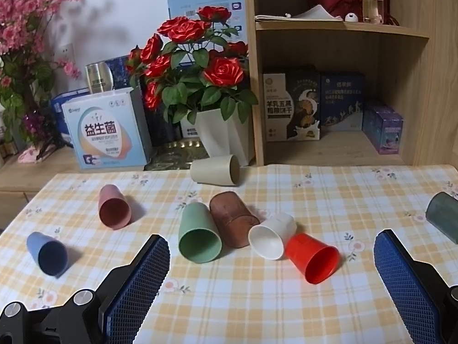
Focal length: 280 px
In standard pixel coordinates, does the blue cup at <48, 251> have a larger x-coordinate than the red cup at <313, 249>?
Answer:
No.
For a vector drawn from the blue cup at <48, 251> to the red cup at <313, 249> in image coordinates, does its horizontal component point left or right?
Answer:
Right.
